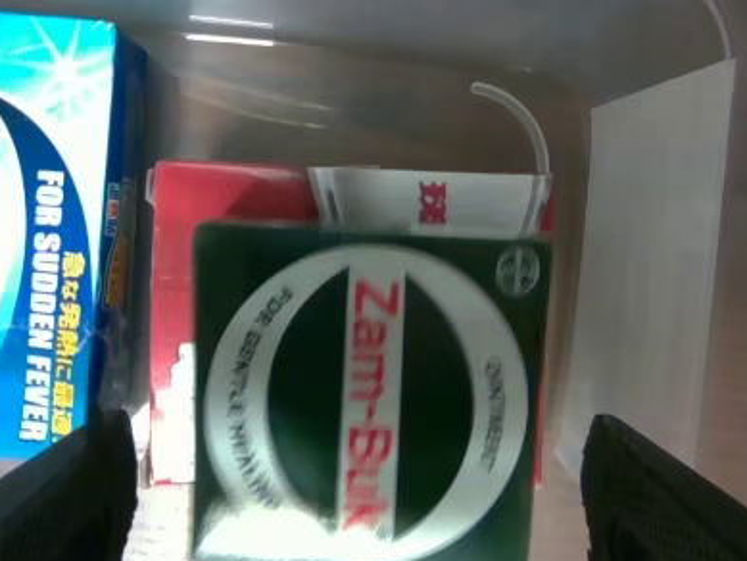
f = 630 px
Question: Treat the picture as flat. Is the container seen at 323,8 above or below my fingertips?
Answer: above

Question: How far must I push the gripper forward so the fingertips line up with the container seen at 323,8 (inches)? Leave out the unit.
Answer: 3.8

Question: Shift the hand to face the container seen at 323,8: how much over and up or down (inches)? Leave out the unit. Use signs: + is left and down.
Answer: (0.4, -2.3)

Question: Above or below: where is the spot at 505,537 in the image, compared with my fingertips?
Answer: below

